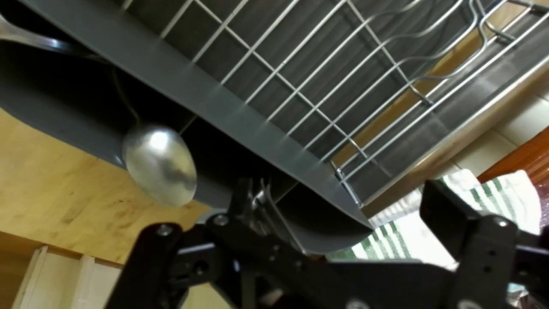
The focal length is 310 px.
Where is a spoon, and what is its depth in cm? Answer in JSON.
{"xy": [161, 167], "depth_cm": 17.2}
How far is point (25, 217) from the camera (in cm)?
36.8
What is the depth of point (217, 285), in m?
0.114
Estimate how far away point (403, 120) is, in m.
0.344
